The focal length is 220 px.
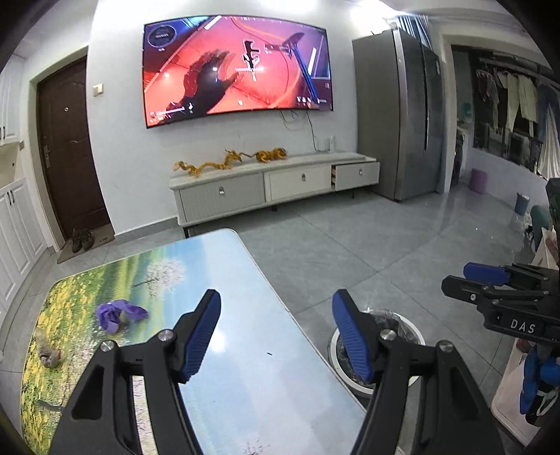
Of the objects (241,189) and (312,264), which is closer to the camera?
(312,264)

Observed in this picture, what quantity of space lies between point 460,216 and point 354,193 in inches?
46.15

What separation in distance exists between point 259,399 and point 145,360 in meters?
0.191

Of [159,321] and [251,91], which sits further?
[251,91]

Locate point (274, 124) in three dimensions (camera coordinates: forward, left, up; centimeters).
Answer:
(158.8, 2.4, 90.7)

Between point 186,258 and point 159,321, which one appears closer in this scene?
point 159,321

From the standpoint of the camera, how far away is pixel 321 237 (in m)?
1.359

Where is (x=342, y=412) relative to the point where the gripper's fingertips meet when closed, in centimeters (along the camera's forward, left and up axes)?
(3.4, -7.1, -15.5)

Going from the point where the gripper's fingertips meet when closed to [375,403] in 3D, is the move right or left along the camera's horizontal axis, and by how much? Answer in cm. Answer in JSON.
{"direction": "right", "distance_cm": 3.0}

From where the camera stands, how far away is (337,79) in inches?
63.34

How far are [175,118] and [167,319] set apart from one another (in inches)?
54.83

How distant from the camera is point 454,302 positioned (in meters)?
0.743

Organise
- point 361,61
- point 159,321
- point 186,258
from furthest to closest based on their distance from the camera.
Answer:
point 361,61, point 186,258, point 159,321

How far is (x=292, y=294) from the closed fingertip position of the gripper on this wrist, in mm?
846

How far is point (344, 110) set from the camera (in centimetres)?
180.3

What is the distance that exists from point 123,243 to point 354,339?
6.185ft

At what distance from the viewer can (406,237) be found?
1.294m

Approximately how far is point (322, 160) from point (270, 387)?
166.7 cm

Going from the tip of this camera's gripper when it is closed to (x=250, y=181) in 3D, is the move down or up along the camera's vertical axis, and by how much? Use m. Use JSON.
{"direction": "up", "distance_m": 0.408}

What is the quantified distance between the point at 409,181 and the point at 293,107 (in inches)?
50.72

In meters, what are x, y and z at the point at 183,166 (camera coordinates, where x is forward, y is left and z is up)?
(1.307, 0.635, 0.467)

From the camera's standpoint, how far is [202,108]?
1238 mm

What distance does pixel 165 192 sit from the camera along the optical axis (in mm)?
1455

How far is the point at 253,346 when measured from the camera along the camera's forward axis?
253mm

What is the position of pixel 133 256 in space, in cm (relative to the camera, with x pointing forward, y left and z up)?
(44.4, 35.5, -5.1)

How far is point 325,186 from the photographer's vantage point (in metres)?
1.716

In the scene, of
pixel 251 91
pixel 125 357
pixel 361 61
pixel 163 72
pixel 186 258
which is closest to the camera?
pixel 125 357
